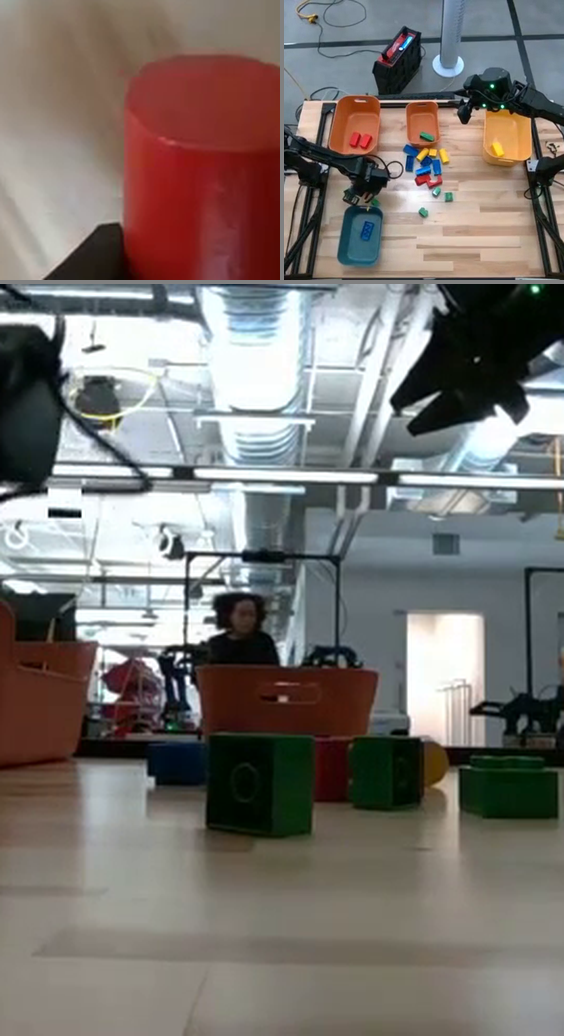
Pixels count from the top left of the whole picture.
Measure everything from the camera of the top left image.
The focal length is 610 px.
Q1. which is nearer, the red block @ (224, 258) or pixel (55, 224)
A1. the red block @ (224, 258)

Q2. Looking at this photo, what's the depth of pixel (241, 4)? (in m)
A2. 0.110m

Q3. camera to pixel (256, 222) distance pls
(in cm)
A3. 7.6cm

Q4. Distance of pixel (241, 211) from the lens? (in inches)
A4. 3.0in

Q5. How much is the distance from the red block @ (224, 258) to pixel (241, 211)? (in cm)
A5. 0.8cm

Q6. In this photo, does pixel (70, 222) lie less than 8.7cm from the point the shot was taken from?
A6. no

